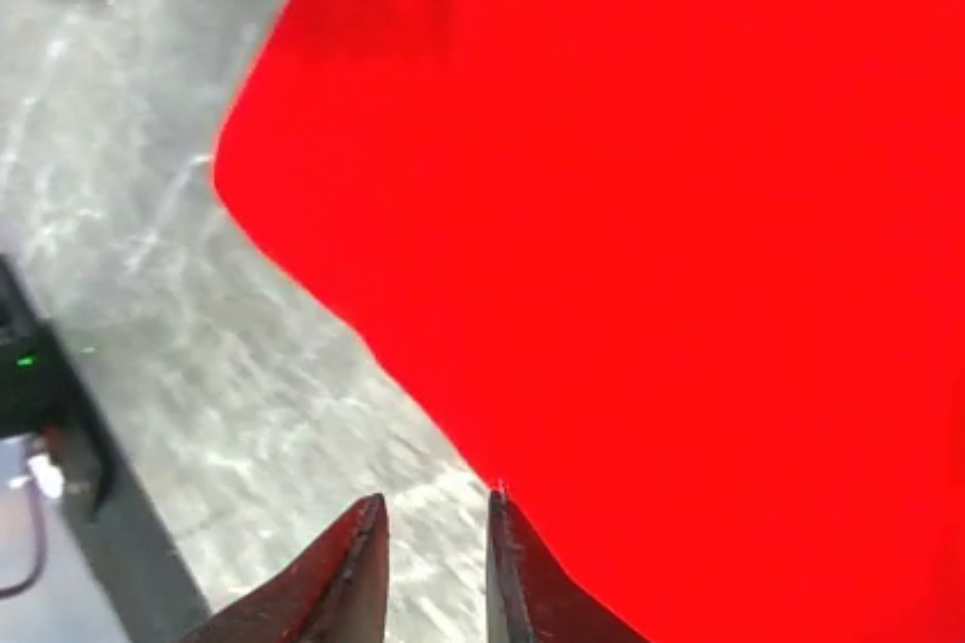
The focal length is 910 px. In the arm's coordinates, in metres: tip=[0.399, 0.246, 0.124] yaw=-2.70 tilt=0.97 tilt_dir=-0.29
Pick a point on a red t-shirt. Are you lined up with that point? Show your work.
Red t-shirt: pixel (751, 206)
Spot straight below the gripper: (778, 394)
Offset right in the image ≈ -0.010 m
Offset up in the image ≈ 0.044 m
Image right, in the arm's axes = (cos(yaw), sin(yaw)) = (cos(-2.70), sin(-2.70)) = (-0.904, -0.427)
Image up, in the arm's axes = (-sin(yaw), cos(yaw)) = (0.427, -0.904)
Move = offset right · image right + offset up · image up = -0.010 · (-0.904, -0.427) + 0.044 · (0.427, -0.904) = (0.028, -0.036) m
New position = tip + move = (0.399, 0.246) + (0.028, -0.036) = (0.427, 0.210) m
Length of the move = √(0.028² + (-0.036)²) = 0.046 m
Lined up (within 0.02 m)? 0.046 ≥ 0.02, so no
